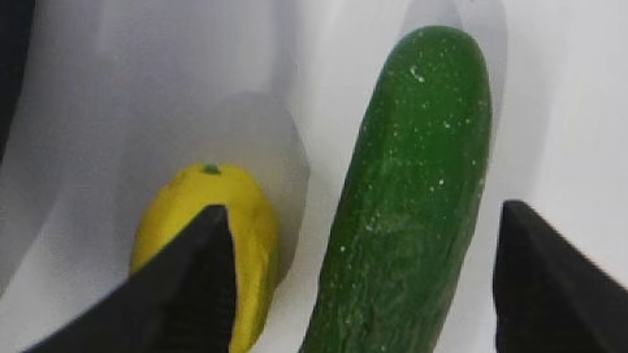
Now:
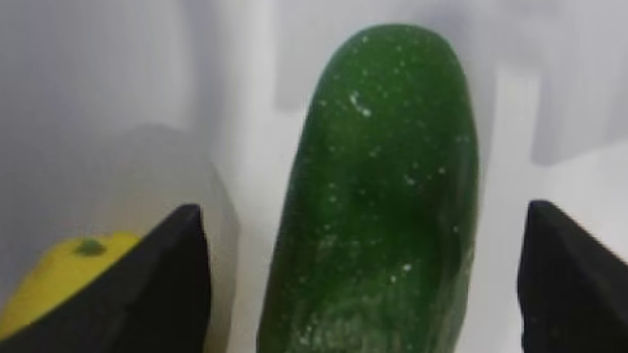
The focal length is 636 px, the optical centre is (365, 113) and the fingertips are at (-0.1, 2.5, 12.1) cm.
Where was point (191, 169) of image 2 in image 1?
[276, 123]
